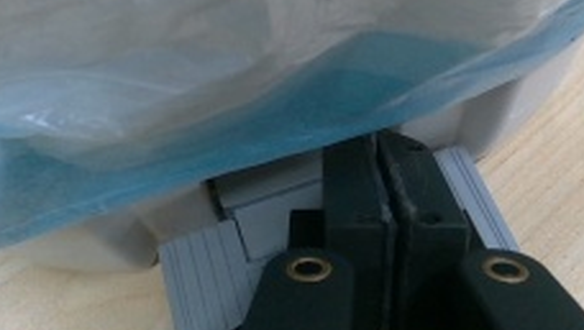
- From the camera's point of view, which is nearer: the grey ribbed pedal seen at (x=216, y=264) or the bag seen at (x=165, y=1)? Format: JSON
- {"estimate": "bag"}
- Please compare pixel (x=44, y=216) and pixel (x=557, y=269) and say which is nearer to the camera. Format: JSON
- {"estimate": "pixel (x=44, y=216)"}
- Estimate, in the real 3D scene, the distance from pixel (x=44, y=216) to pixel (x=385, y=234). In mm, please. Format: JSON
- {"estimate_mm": 46}
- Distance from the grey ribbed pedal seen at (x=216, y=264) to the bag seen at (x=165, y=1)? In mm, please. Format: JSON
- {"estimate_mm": 67}
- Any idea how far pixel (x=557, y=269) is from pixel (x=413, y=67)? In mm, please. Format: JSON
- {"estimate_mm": 70}
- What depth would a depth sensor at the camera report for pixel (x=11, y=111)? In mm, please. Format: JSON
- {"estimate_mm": 54}
